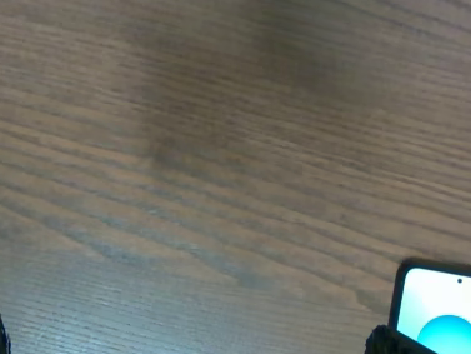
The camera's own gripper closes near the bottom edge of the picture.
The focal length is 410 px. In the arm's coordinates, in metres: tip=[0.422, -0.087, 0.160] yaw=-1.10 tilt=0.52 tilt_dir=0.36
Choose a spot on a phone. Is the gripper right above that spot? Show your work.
Phone: at (452, 303)
Going straight down, the gripper lands at: (167, 274)
Offset right in the picture ≈ 0.185 m
Offset up in the picture ≈ -0.017 m
Picture right, in the arm's axes = (cos(yaw), sin(yaw)) = (cos(-1.10), sin(-1.10)) = (0.454, -0.891)
Picture up, in the arm's axes = (-sin(yaw), cos(yaw)) = (0.891, 0.454)
Move = offset right * picture right + offset up * picture up = 0.185 * (0.454, -0.891) + (-0.017) * (0.891, 0.454) = (0.069, -0.173) m
Goal = tip + move = (0.422, -0.087) + (0.069, -0.173) = (0.491, -0.260) m
Length of the move = sqrt(0.069^2 + (-0.173)^2) = 0.186 m
Lined up (within 0.02 m)? 0.186 >= 0.02, so no
